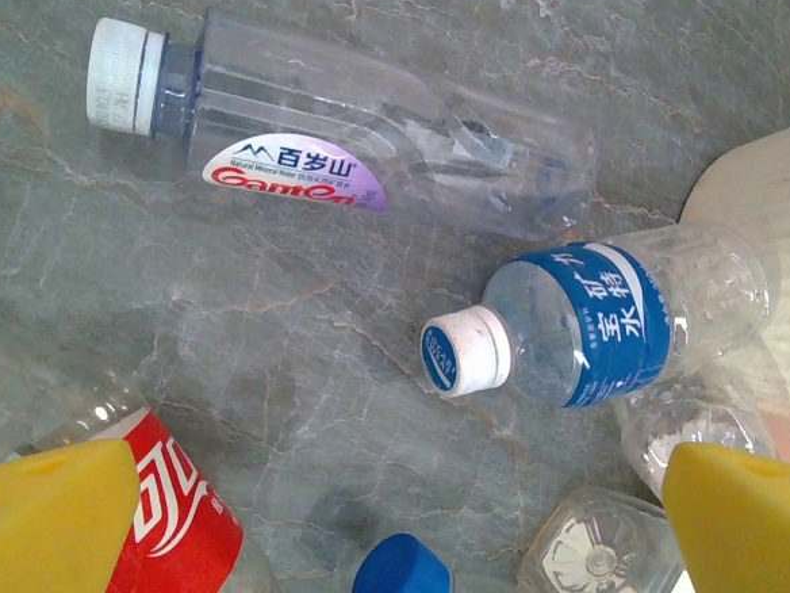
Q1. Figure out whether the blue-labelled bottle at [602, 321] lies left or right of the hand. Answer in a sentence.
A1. The lateral correction needed for the blue-labelled bottle at [602, 321] is to the right.

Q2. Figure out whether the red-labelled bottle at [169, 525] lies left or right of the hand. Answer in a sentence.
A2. The lateral correction needed for the red-labelled bottle at [169, 525] is to the left.

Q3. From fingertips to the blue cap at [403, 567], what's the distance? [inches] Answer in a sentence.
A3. The blue cap at [403, 567] sits 3.9 in from the gripper's fingertips.

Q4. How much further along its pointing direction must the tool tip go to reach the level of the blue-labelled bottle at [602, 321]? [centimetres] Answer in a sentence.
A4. Only counting the approach direction, the blue-labelled bottle at [602, 321] is forward of the fingertip plane by 9.5 cm.

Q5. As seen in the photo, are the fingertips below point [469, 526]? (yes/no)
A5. No.

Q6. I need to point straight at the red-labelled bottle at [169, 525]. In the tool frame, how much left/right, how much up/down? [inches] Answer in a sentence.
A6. To center the red-labelled bottle at [169, 525] on the tool axis, the gripper moves 2.2 in left and 1.6 in down.

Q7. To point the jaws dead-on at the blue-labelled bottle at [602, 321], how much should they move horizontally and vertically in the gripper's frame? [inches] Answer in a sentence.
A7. The sideways and vertical offset from the gripper's axis to the blue-labelled bottle at [602, 321] is 2.9 in right and 1.1 in down.

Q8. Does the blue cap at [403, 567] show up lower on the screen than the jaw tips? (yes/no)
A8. Yes.

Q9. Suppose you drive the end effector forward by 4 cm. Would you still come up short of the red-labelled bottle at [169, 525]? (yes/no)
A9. No.

